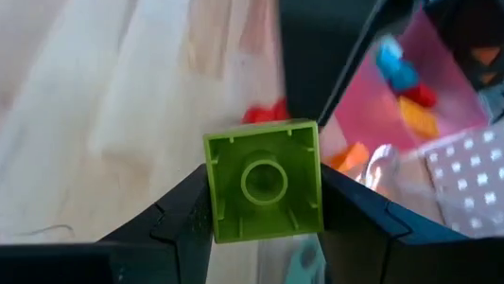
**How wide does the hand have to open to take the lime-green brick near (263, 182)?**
1.3 in

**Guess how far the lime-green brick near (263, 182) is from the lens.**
Somewhere near 3.7 in.

